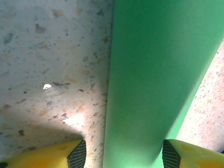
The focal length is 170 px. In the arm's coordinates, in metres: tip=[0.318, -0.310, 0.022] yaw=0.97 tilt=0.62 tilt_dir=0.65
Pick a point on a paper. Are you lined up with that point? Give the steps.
Paper: pixel (163, 68)
Where the gripper would land if lowered vertically: (123, 145)
Error right in the picture ≈ 0.017 m
Error up in the picture ≈ 0.048 m
Picture right, in the arm's axes = (cos(yaw), sin(yaw)) = (cos(0.97), sin(0.97)) = (0.565, 0.825)
Picture up, in the arm's axes = (-sin(yaw), cos(yaw)) = (-0.825, 0.565)
Move = error right × picture right + error up × picture up = 0.017 × (0.565, 0.825) + 0.048 × (-0.825, 0.565) = (-0.030, 0.041) m
Target = tip + move = (0.318, -0.310) + (-0.030, 0.041) = (0.288, -0.269) m
Length of the move = √((-0.030)² + 0.041²) = 0.051 m
Lined up (within 0.02 m)? 0.051 ≥ 0.02, so no
